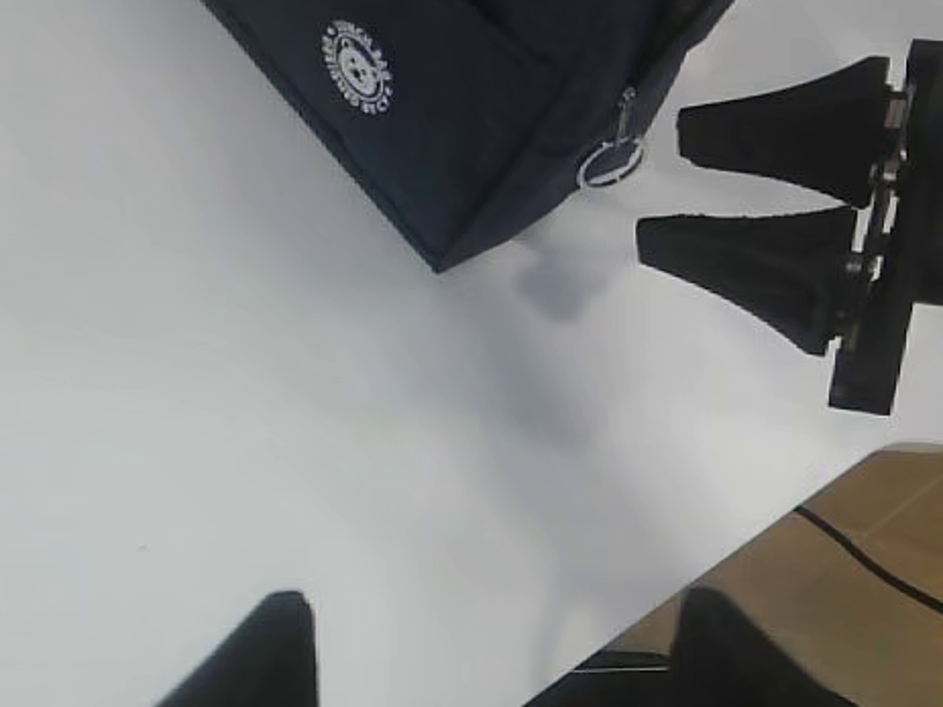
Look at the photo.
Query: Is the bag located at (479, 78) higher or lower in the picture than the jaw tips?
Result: Higher.
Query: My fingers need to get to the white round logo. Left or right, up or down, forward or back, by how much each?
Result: Left 5.0 cm, up 5.8 cm, forward 28.7 cm.
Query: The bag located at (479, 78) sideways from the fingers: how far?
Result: Left 0.3 cm.
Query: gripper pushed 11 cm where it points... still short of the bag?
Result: Yes.
